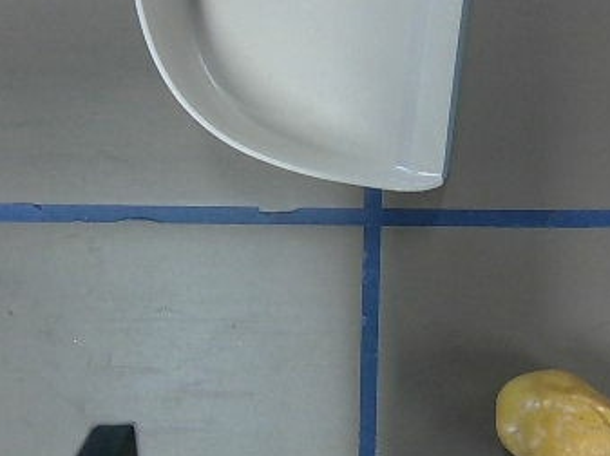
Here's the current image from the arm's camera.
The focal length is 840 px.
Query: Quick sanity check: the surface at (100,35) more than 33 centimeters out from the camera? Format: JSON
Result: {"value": true}
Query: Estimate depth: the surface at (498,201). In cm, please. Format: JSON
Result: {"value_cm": 46.6}
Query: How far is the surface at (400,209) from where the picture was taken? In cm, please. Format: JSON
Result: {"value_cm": 46.8}
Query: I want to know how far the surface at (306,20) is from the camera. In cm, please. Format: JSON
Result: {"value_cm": 46.5}
